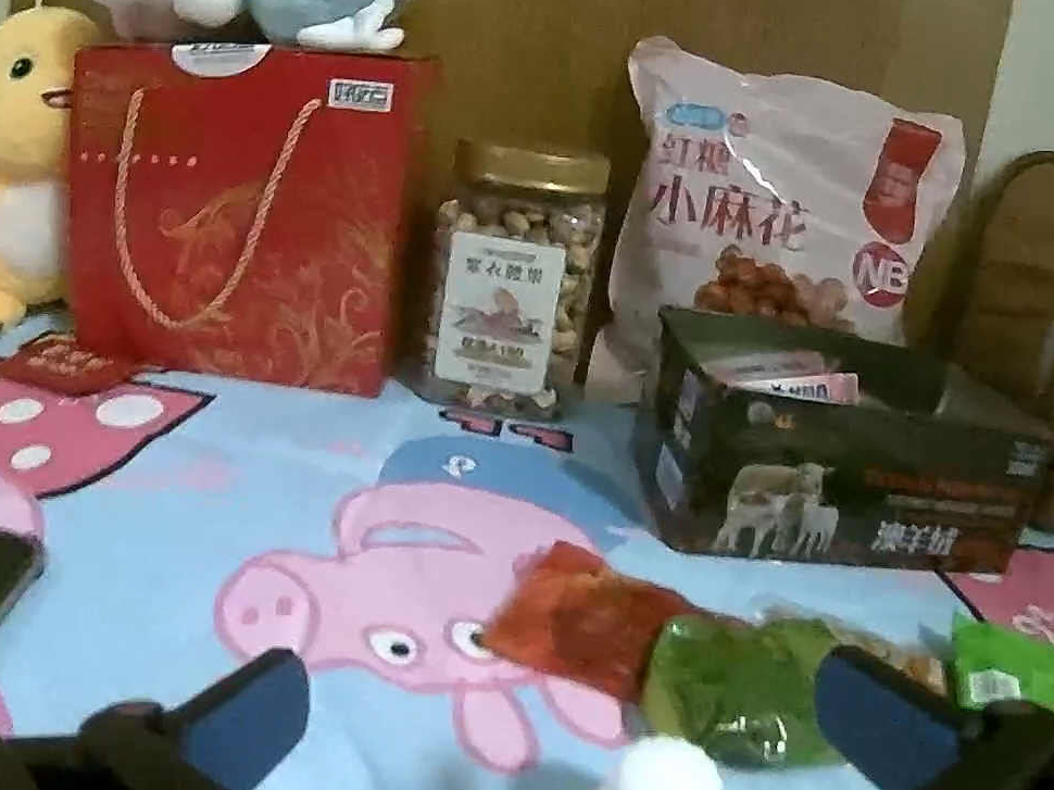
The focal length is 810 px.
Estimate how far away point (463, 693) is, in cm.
26.4
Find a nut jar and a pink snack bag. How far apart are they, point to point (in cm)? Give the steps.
Nut jar: at (525, 217), depth ≈ 42.4 cm
Pink snack bag: at (790, 198), depth ≈ 45.6 cm
Offset across the image ≈ 15.8 cm
Depth offset = 45.6 - 42.4 = 3.2 cm
Straight-line distance = sqrt(offset across the image^2 + depth offset^2) = sqrt(15.8^2 + 3.2^2) = 16.1 cm
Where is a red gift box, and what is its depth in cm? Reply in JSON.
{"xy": [235, 178], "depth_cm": 38.7}
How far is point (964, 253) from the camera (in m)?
0.529
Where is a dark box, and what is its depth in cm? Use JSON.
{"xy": [929, 472], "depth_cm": 35.7}
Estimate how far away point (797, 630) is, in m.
0.297
